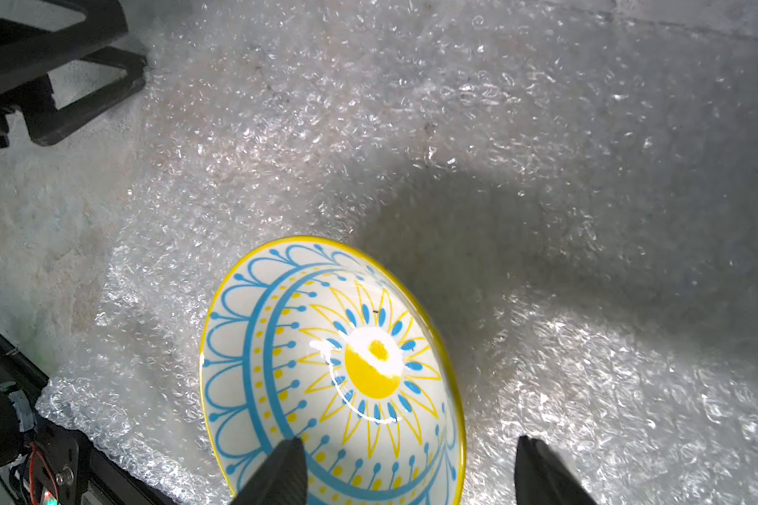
### In the end effector's frame, what displacement reaches the bubble wrap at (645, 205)?
9.0 cm right; 3.6 cm up; 7.1 cm forward.

### lateral delta fingertips to the bowl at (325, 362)
3.4 cm left.

### Measured only along the gripper's pointing direction, how far away from the fingertips is the bowl?
7.1 cm.

